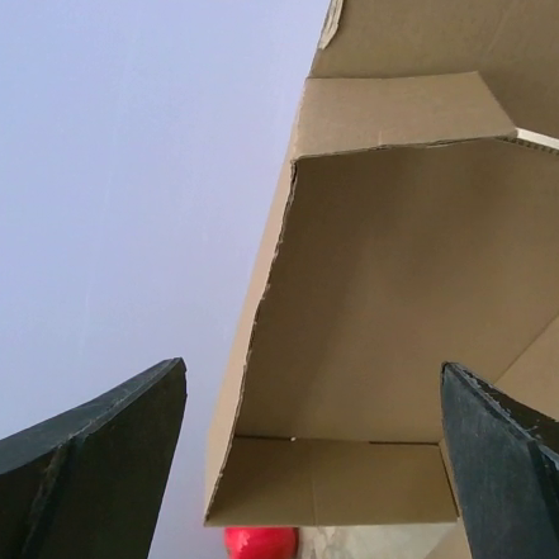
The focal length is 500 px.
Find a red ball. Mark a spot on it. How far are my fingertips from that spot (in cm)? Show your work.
Where the fingertips would meet: at (311, 372), depth: about 14.8 cm
Red ball: at (259, 552), depth: about 50.4 cm
Ahead = object depth - fingertip depth = 50.4 - 14.8 = 35.6 cm
Right of the fingertips: about -7.4 cm
Down from the fingertips: about 24.4 cm
Total distance = sqrt(ahead^2 + right^2 + down^2) = sqrt(35.6^2 + (-7.4)^2 + 24.4^2) = 43.8 cm
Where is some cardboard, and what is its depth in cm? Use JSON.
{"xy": [430, 241], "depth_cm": 23.9}
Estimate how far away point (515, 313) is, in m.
0.29
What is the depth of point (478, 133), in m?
0.13
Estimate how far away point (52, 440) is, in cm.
8.5
